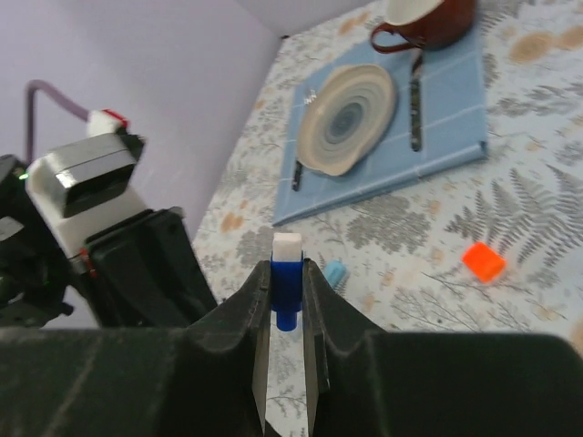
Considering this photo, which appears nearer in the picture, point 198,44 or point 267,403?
point 267,403

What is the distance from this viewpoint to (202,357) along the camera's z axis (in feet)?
0.140

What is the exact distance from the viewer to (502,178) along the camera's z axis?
0.358 metres

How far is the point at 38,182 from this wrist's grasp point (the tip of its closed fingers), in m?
0.151

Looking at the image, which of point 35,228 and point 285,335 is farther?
point 285,335

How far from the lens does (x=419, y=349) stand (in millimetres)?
34

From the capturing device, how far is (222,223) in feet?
2.475

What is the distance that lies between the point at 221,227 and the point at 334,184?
311 millimetres

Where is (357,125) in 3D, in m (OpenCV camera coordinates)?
(0.098, -0.145, 0.533)

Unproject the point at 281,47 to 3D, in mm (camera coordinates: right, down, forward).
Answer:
(-27, -433, 882)

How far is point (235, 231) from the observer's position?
0.703m

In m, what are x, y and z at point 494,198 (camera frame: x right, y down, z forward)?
(0.203, -0.024, 0.356)

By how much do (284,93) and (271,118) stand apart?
2.45 inches

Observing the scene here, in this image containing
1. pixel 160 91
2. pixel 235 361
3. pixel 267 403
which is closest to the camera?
pixel 235 361

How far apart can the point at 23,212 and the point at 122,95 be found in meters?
0.572

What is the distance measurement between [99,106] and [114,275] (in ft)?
2.054

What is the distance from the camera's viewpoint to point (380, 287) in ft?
1.358

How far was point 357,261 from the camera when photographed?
453 millimetres

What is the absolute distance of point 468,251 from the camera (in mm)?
343

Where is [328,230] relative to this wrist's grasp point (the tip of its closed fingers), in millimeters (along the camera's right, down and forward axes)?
(54, -7, 364)

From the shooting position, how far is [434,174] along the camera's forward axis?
0.417 metres

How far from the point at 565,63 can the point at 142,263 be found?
0.432m

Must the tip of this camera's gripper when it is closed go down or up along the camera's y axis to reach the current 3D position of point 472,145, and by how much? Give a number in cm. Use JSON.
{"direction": "up", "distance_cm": 9.9}

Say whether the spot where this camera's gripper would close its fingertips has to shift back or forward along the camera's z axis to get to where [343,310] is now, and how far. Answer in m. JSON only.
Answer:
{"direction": "back", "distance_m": 0.057}

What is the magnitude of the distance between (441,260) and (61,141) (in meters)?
0.697

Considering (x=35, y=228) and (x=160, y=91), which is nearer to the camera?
(x=35, y=228)

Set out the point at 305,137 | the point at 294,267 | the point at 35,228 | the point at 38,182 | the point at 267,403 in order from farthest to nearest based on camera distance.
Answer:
the point at 305,137
the point at 267,403
the point at 35,228
the point at 38,182
the point at 294,267
